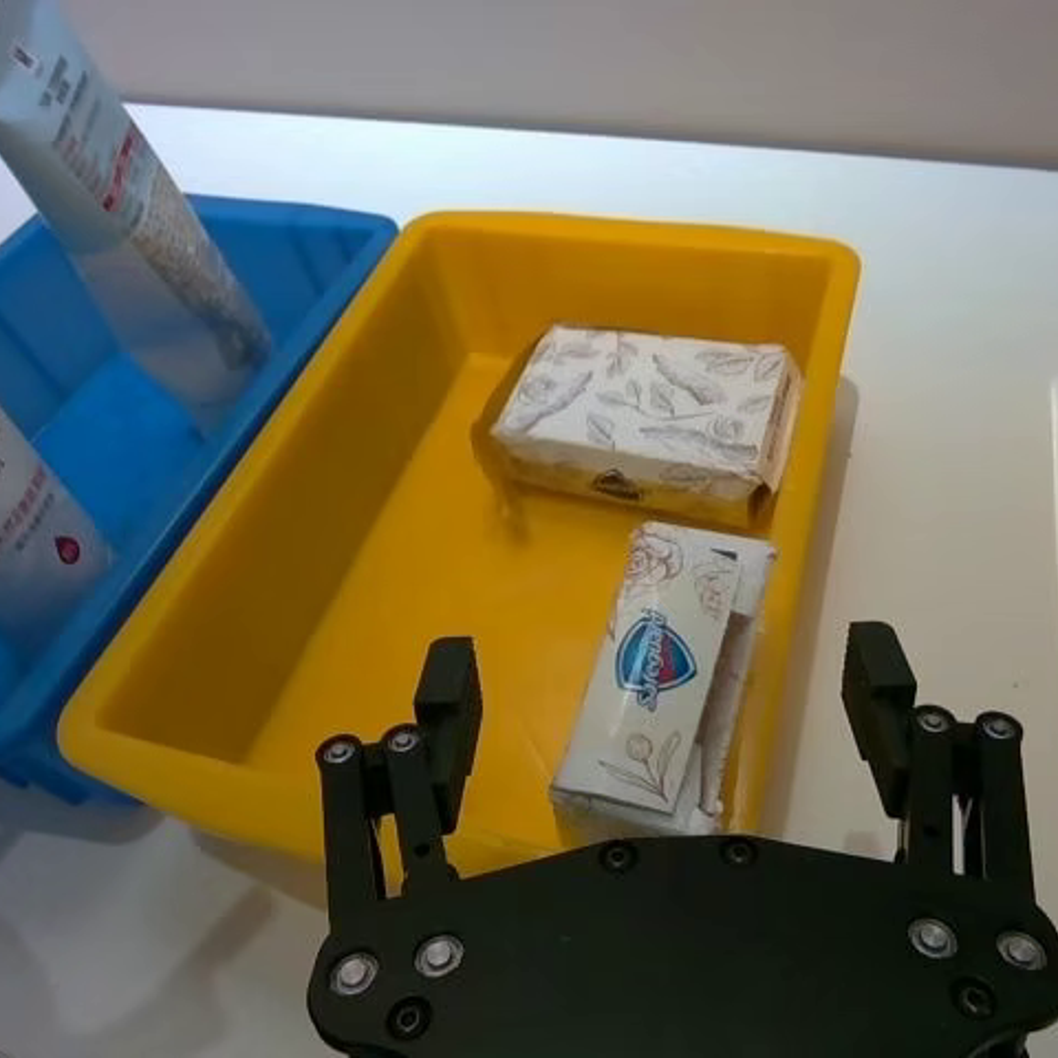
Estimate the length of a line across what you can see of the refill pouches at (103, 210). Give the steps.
Physical size ≈ 4.3 cm
Edges: (59, 240), (166, 170)
Apparent size = √((166 - 59)² + (240 - 170)²) = 128 px
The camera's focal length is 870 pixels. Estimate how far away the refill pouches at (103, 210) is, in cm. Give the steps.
Distance = focal length · physical size / apparent size = 870 · 4.3 / 128 = 29.2 cm
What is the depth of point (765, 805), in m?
0.264
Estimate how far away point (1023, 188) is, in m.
0.435
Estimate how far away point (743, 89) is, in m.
0.469
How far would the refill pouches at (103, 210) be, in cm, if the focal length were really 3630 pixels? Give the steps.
Distance = focal length · physical size / apparent size = 3630 · 4.3 / 128 = 121.9 cm
